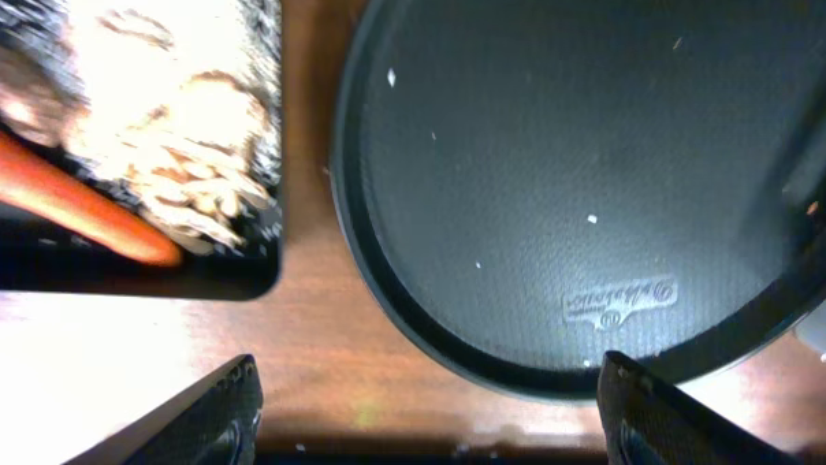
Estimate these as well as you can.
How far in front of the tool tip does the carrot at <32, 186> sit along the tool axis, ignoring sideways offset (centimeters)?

15.1

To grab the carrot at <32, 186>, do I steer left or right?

left

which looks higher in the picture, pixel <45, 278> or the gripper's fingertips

pixel <45, 278>

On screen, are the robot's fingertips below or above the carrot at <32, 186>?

below

